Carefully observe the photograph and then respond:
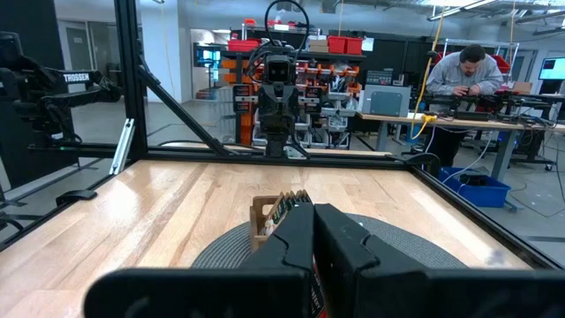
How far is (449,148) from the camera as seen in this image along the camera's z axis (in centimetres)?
262.0

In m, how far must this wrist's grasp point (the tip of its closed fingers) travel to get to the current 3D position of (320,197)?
0.486

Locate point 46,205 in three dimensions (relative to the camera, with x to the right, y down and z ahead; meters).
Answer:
(-1.705, 0.316, 2.051)

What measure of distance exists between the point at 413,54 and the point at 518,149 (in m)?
1.735

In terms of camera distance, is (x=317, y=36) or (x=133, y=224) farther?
(x=317, y=36)

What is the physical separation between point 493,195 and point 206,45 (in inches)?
159.21

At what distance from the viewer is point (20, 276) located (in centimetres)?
33.4

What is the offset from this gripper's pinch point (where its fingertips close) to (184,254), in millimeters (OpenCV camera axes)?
(-146, 108, 281)

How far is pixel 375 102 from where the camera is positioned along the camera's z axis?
215.0 centimetres

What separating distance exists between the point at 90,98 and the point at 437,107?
2.438 meters

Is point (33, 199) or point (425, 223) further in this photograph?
point (33, 199)

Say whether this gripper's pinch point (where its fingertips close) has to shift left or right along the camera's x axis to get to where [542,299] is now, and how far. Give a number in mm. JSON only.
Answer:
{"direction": "right", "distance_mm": 23}

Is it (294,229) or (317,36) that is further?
(317,36)

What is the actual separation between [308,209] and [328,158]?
693mm

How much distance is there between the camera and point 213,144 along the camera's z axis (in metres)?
0.746

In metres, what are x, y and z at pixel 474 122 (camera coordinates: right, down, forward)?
(1.451, -0.297, 2.184)

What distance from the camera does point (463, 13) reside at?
434.3 centimetres

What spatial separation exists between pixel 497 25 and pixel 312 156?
16.947 feet

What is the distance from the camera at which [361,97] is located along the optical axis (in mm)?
2206

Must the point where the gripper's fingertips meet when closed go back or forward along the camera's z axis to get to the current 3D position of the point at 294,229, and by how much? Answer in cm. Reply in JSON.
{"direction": "back", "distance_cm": 2.9}

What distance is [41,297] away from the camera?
0.308m

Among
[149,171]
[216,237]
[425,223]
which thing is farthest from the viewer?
[149,171]

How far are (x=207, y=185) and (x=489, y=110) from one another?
9.269ft

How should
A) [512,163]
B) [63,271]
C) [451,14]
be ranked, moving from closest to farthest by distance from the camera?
[63,271] < [512,163] < [451,14]

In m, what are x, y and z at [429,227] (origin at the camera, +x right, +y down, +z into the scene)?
(0.250, 0.113, 0.494)

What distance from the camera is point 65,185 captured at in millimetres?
2369

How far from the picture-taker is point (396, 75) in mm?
3552
